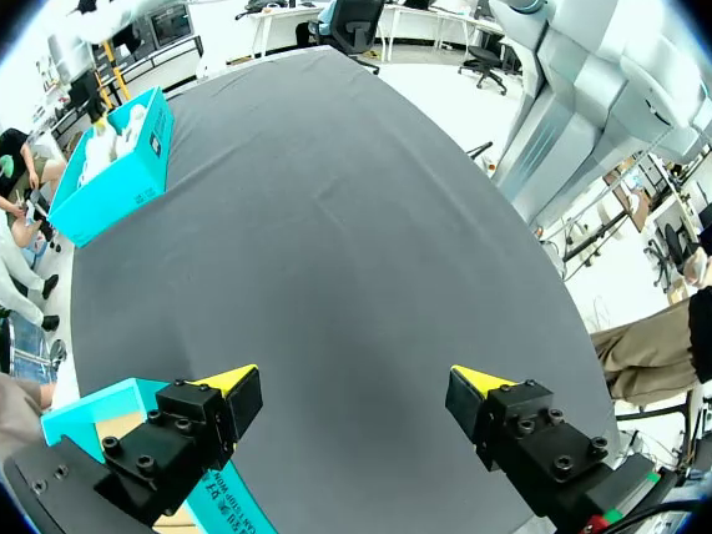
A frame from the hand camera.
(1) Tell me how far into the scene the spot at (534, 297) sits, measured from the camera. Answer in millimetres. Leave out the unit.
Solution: 395
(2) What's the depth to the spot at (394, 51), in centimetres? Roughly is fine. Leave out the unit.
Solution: 255
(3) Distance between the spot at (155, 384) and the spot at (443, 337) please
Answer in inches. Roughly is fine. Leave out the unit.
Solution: 15
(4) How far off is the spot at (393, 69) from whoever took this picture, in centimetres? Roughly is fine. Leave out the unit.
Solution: 223
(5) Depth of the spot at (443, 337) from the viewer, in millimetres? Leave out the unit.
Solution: 358
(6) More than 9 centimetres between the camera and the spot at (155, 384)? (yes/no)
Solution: Yes
